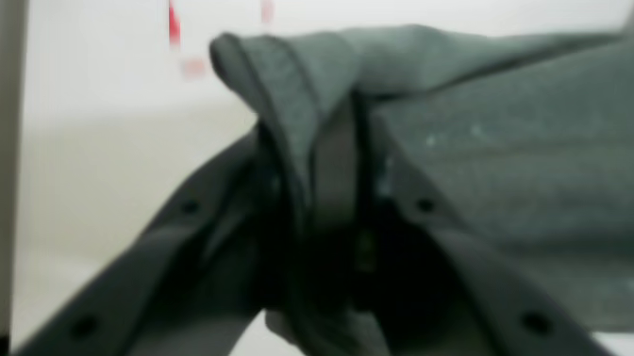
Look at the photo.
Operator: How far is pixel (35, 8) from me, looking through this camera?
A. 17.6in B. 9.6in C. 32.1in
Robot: A
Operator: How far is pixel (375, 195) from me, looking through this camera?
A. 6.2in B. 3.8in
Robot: B
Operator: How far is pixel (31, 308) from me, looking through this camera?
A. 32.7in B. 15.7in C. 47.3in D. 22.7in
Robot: B
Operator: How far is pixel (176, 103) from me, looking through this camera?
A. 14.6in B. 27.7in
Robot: A
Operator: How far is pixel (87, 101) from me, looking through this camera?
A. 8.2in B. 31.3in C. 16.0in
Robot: C
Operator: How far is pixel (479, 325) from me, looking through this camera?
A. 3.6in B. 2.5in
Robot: B
